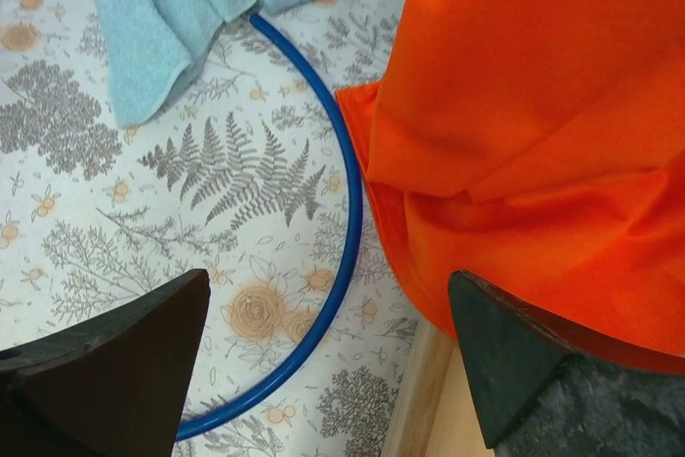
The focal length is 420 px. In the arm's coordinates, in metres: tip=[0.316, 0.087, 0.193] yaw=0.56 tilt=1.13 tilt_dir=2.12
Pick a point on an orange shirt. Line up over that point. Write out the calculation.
Orange shirt: at (543, 124)
Where the gripper would land: (328, 311)
Error right in the picture ≈ 0.117 m
Error up in the picture ≈ 0.091 m
Picture right, in the arm's axes = (cos(yaw), sin(yaw)) = (cos(0.56), sin(0.56)) = (0.847, 0.531)
Picture up, in the arm's axes = (-sin(yaw), cos(yaw)) = (-0.531, 0.847)
Move = error right × picture right + error up × picture up = 0.117 × (0.847, 0.531) + 0.091 × (-0.531, 0.847) = (0.051, 0.139) m
New position = tip + move = (0.316, 0.087) + (0.051, 0.139) = (0.367, 0.226) m
Distance to move = √(0.051² + 0.139²) = 0.148 m
Lined up before the move (within 0.02 m)? 0.148 ≥ 0.02, so no
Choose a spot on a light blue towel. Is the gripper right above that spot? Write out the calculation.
Light blue towel: at (161, 22)
Where the gripper would land: (328, 311)
Error right in the picture ≈ -0.135 m
Error up in the picture ≈ 0.227 m
Picture right, in the arm's axes = (cos(yaw), sin(yaw)) = (cos(0.56), sin(0.56)) = (0.847, 0.531)
Picture up, in the arm's axes = (-sin(yaw), cos(yaw)) = (-0.531, 0.847)
Move = error right × picture right + error up × picture up = -0.135 × (0.847, 0.531) + 0.227 × (-0.531, 0.847) = (-0.235, 0.121) m
New position = tip + move = (0.316, 0.087) + (-0.235, 0.121) = (0.081, 0.208) m
Distance to move = √((-0.235)² + 0.121²) = 0.264 m
Lined up (within 0.02 m)? 0.264 ≥ 0.02, so no
